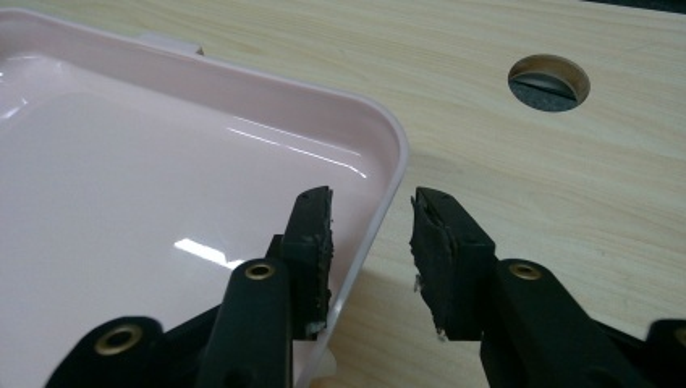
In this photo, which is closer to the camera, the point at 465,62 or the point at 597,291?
the point at 597,291

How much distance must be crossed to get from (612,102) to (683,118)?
37mm

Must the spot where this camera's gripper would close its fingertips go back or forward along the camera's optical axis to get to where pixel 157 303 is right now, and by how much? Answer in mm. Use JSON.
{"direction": "forward", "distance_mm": 25}

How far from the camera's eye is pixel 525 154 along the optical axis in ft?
0.690

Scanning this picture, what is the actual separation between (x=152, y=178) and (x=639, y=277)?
24.5 cm

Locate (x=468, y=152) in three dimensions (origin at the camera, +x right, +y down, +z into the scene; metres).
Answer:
(0.077, -0.025, 0.216)

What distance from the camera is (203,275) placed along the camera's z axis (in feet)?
0.473

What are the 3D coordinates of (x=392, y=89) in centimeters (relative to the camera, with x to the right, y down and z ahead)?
(3.5, -7.2, 24.4)

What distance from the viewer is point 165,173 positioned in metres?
0.172

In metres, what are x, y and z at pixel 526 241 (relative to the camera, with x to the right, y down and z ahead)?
(0.099, 0.026, 0.188)

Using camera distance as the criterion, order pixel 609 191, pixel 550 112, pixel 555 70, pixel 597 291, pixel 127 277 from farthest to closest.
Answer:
1. pixel 555 70
2. pixel 550 112
3. pixel 609 191
4. pixel 597 291
5. pixel 127 277

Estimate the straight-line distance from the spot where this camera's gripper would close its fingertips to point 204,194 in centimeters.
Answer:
9.1

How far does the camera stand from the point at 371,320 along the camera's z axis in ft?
0.593

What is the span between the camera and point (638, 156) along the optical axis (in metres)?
0.201

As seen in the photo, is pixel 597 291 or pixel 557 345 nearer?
pixel 557 345

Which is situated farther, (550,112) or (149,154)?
(550,112)

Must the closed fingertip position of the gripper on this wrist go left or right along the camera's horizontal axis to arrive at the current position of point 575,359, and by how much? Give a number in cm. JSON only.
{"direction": "right", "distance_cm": 2.4}

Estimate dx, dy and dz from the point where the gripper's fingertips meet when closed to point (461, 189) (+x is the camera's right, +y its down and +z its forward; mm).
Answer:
(61, -9, 93)

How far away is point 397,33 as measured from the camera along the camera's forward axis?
0.878ft

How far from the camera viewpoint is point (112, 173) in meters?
0.173

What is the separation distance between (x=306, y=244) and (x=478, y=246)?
3.5cm

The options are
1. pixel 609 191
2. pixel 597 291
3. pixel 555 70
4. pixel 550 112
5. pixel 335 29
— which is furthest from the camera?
pixel 335 29

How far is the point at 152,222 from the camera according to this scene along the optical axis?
6.37 inches

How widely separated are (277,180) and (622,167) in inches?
7.61

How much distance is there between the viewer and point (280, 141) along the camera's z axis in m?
0.174

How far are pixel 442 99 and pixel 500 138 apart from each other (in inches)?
1.81

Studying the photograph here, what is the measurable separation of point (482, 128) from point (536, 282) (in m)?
0.174
